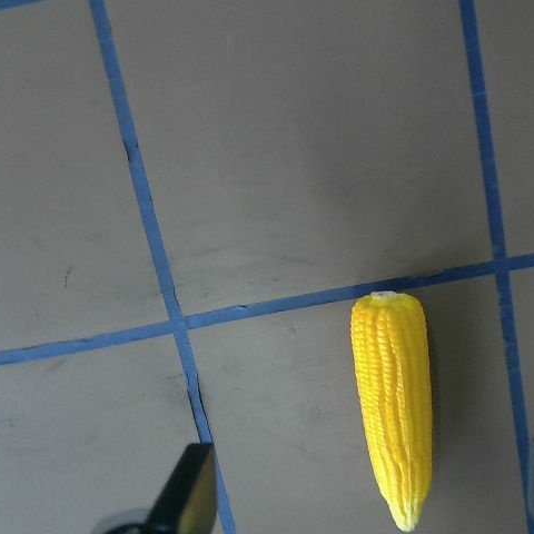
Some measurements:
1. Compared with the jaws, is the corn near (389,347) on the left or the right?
right
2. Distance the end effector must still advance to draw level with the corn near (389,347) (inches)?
6.9 inches
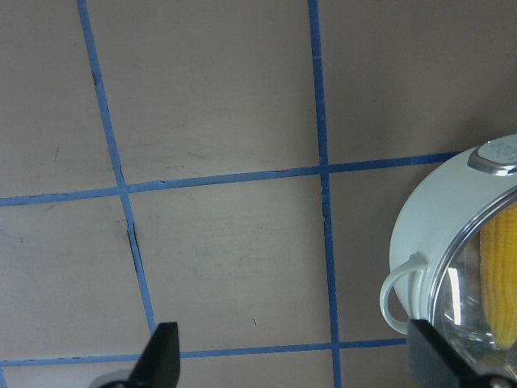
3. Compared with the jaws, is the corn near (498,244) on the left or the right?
right
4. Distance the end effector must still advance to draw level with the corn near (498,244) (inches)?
7.5 inches
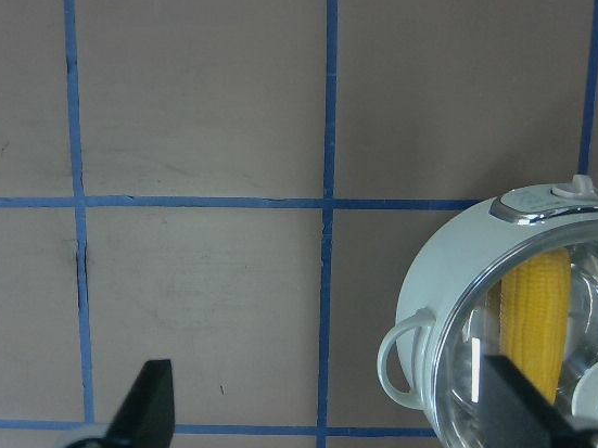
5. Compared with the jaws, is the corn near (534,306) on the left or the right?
right
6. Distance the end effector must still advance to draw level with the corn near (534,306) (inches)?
9.1 inches
